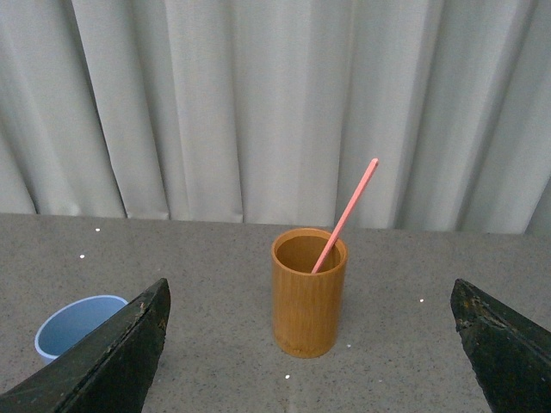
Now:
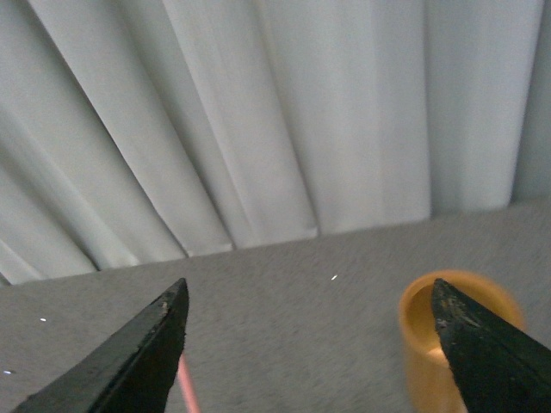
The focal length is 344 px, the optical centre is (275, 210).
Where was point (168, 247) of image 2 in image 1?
[111, 204]
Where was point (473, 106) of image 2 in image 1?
[371, 143]
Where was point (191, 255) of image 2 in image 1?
[130, 217]
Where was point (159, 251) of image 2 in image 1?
[102, 206]
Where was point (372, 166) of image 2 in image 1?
[292, 170]
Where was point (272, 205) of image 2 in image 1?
[209, 184]
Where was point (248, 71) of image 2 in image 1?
[214, 71]
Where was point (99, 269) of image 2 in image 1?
[38, 212]
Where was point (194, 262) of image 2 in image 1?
[130, 222]
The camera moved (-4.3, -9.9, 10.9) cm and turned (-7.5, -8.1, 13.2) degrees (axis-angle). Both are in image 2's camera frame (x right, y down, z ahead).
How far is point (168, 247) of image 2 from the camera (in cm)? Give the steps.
In image 1: (111, 204)
Lens distortion: small
With the camera's turn undone = (111, 204) rotated by (7.5, 8.1, -13.2) degrees = (164, 191)
Parallax in y = 191 − 247 = -56 px
Pixels from centre = 191 − 210 = -19 px
Depth = (focal length × move down − pixels from centre × move ahead) / parallax = (344 × (-9.9) − (-19) × 10.9) / (-56) = (-3405.6 − (-207.1)) / (-56) = -3198.5 / (-56) = 57.1 cm
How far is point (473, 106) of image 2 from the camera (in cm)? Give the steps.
In image 1: (371, 143)
Lens distortion: small
With the camera's turn undone = (371, 143) rotated by (7.5, 8.1, -13.2) degrees = (405, 62)
Parallax in x = 405 − 473 = -68 px
Pixels from centre = 405 − 275 = 130 px
Depth = (focal length × move right − pixels from centre × move ahead) / parallax = (344 × (-4.3) − 130 × 10.9) / (-68) = (-1479.2 − 1417) / (-68) = -2896.2 / (-68) = 42.6 cm
